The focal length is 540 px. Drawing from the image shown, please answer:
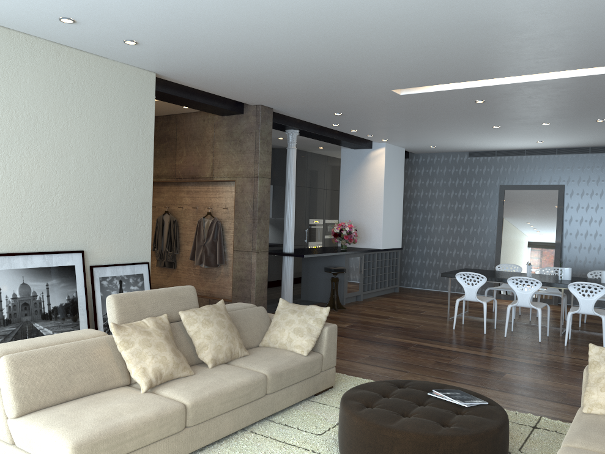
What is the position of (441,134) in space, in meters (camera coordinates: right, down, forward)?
(2.36, -1.58, 9.22)

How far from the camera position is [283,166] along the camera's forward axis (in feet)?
38.8

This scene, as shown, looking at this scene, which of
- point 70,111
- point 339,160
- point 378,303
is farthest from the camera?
point 339,160

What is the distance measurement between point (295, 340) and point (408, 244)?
8.02 m

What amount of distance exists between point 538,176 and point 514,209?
2.55ft

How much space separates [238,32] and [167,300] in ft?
7.23

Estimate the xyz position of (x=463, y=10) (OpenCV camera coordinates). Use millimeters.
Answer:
(1127, -1509, 3780)

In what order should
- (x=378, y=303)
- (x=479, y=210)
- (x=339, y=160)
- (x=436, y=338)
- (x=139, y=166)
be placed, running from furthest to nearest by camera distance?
1. (x=339, y=160)
2. (x=479, y=210)
3. (x=378, y=303)
4. (x=436, y=338)
5. (x=139, y=166)

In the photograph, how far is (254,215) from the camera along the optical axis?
731cm

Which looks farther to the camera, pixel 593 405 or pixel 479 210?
pixel 479 210

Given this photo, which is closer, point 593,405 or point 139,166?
point 593,405

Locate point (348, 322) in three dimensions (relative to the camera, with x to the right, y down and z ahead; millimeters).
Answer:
(671, 1392, 7929)

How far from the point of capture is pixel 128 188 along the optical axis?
554 cm

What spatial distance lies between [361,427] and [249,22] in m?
3.01

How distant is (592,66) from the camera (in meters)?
4.99

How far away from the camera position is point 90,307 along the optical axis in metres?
5.23

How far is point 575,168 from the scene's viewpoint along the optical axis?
1025 cm

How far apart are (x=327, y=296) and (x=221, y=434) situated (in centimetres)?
613

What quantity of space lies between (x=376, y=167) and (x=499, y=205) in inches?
105

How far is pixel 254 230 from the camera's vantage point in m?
7.31

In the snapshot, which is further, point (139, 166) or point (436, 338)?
point (436, 338)

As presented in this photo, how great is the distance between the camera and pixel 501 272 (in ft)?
28.3

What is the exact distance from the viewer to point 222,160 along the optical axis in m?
7.63
